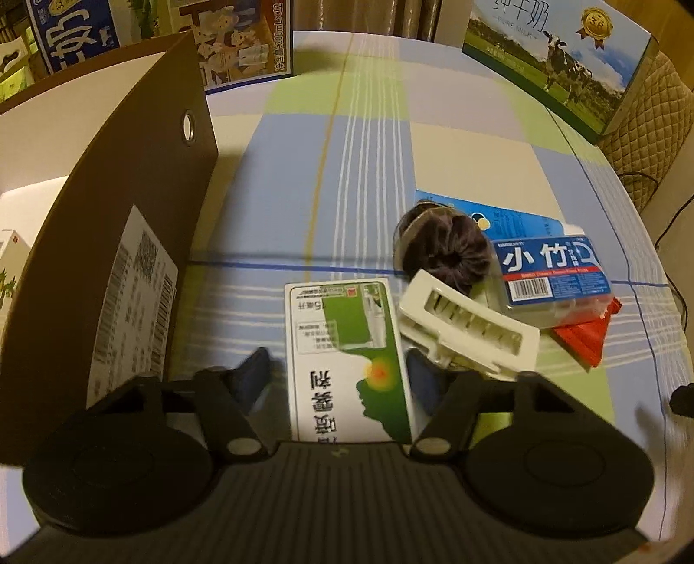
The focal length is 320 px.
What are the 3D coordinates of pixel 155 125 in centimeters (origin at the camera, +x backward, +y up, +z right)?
(-13.5, 7.8, -9.5)

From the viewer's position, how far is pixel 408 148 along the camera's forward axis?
27.1cm

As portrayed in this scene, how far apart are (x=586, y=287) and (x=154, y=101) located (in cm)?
26.6

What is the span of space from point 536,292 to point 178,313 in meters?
0.218

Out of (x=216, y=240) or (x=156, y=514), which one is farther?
(x=216, y=240)

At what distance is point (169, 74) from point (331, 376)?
0.598 feet

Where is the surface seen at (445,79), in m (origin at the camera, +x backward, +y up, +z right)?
(-0.358, 0.260, 0.142)

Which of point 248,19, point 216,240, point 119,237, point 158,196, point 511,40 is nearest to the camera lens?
point 119,237

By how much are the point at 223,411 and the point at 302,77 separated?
1.234 ft

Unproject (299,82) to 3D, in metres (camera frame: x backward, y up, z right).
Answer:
(-0.326, 0.223, -0.046)

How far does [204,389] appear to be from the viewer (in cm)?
8.5

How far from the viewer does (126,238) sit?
0.120 meters

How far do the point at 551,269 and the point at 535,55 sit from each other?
380mm

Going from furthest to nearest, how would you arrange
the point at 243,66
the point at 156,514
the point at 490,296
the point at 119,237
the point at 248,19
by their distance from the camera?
1. the point at 243,66
2. the point at 248,19
3. the point at 490,296
4. the point at 119,237
5. the point at 156,514

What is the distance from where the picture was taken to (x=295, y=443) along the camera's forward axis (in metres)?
0.062

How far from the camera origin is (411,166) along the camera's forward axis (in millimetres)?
258

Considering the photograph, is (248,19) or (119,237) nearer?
(119,237)

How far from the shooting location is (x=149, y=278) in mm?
143

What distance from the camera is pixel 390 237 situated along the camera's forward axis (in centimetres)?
22.0

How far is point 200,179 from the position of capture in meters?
0.214

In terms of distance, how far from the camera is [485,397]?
0.083 m

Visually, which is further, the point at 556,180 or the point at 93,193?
the point at 556,180

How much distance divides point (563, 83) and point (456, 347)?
42.7cm
